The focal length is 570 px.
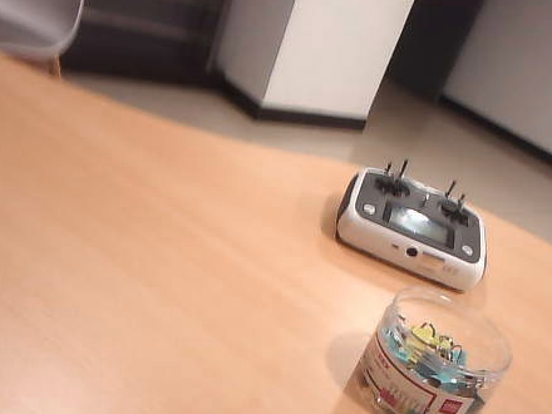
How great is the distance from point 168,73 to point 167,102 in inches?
12.45

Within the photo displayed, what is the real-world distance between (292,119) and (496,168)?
1.798 m

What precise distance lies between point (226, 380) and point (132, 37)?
3224 millimetres

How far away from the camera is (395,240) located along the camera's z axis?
23.64 inches

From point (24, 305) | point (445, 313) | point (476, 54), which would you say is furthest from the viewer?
point (476, 54)

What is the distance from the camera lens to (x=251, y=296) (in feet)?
1.596

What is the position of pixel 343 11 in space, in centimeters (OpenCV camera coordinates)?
(40.4, -116.1, 344.9)

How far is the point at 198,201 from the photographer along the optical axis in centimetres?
61.0

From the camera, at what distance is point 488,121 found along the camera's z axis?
5.506 meters

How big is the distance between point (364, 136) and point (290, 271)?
3.580 m

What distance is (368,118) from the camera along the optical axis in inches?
176.73

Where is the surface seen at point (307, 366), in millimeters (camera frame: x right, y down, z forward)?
(24, 122, 428)

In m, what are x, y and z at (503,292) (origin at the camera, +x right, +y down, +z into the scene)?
(0.270, 0.102, 0.650)

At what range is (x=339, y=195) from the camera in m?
0.750

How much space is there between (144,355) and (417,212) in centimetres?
37.0

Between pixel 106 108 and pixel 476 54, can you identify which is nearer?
pixel 106 108

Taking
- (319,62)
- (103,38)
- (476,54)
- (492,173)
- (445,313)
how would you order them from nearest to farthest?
(445,313) → (103,38) → (319,62) → (492,173) → (476,54)

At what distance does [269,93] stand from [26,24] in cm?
166.2

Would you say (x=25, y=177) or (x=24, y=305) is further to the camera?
(x=25, y=177)

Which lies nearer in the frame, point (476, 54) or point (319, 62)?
point (319, 62)

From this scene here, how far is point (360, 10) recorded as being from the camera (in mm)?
3518

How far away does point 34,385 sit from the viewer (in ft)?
1.126

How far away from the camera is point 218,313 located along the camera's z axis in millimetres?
454
